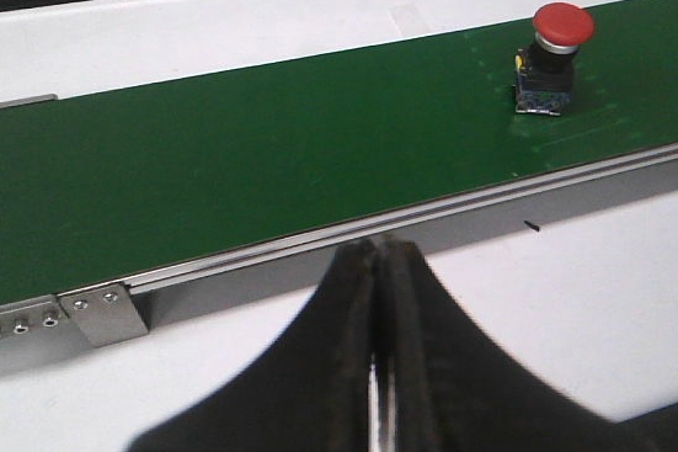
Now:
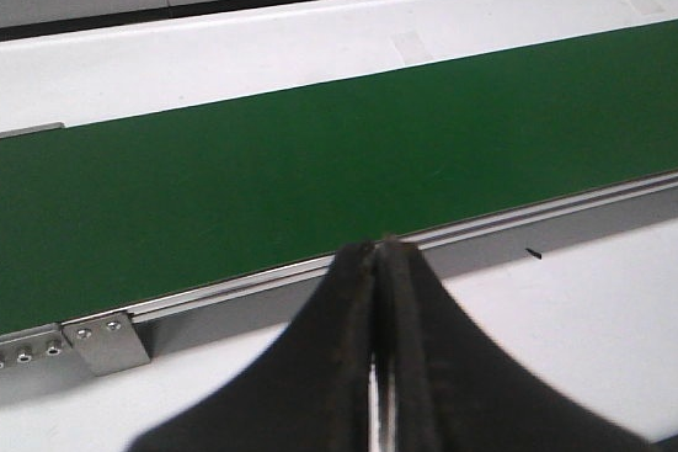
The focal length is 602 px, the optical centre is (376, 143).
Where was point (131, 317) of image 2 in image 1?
[128, 288]
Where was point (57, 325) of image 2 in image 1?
[53, 296]
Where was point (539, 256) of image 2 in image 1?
[537, 229]
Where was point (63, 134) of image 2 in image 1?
[56, 106]
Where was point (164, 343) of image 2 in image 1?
[162, 314]
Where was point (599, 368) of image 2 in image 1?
[597, 339]
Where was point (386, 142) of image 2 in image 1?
[385, 114]
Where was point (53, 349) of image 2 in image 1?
[50, 320]
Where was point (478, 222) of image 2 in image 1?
[477, 193]
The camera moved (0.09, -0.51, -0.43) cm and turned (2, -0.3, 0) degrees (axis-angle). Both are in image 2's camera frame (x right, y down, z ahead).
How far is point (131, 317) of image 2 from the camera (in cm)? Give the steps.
In image 1: (128, 288)
Lens distortion: small
Without the rotation = (128, 288) rotated by (-2, 0.3, 0) degrees = (129, 310)
Parallax in y = 310 - 317 = -7 px, too small to triangulate
Estimated depth: about 34.9 cm
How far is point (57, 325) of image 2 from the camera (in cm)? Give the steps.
In image 1: (53, 296)
Lens distortion: small
Without the rotation = (53, 296) rotated by (-2, 0.3, 0) degrees = (54, 318)
Parallax in y = 318 - 325 = -7 px, too small to triangulate
Estimated depth: about 32.8 cm
